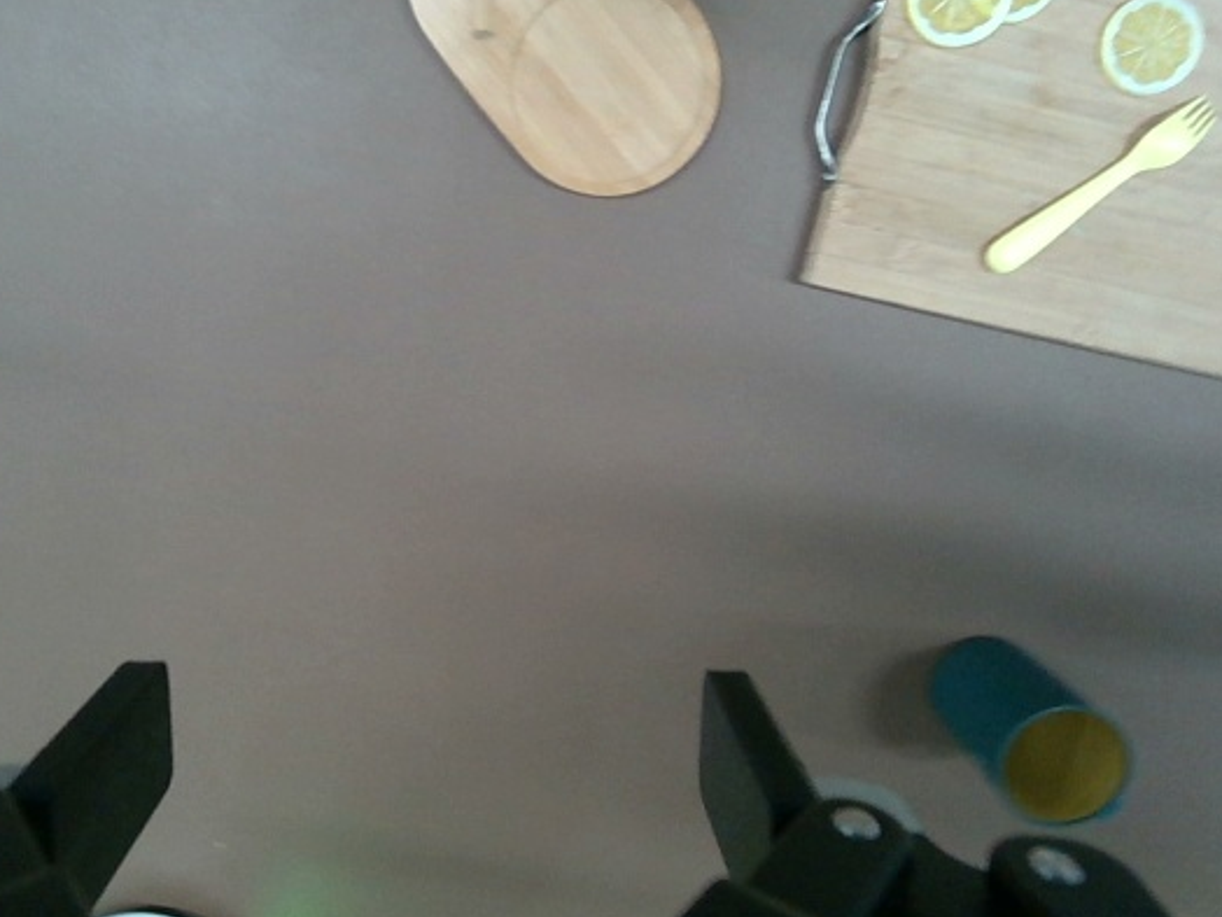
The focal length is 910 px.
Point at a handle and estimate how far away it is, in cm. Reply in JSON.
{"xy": [1043, 225], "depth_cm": 55.9}
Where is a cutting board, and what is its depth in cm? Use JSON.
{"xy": [966, 134], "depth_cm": 55.4}
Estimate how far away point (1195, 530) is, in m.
0.62
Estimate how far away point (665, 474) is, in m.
0.61
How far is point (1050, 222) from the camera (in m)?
0.56
